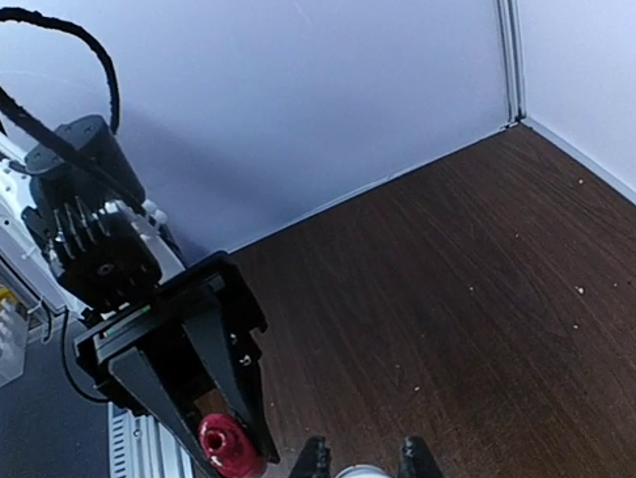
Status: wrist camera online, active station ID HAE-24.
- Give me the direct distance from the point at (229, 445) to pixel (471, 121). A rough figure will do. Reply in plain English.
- 779 mm or so.
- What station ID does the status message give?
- HAE-24
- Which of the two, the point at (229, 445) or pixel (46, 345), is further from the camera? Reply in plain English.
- It would be pixel (46, 345).
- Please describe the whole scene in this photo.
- A black robotic gripper with thick cables reaches in from the left, with a small red object between its fingers. Below it is a dark brown wood-grain surface with a few pale specks, bordered by plain pale walls. At the bottom edge, two dark fingertips show on either side of a rounded, whitish object.
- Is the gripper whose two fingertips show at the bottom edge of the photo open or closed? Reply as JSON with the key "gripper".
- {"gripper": "open"}
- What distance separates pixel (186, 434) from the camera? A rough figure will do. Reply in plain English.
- I'd say 177 mm.
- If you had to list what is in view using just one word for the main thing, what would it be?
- Robot
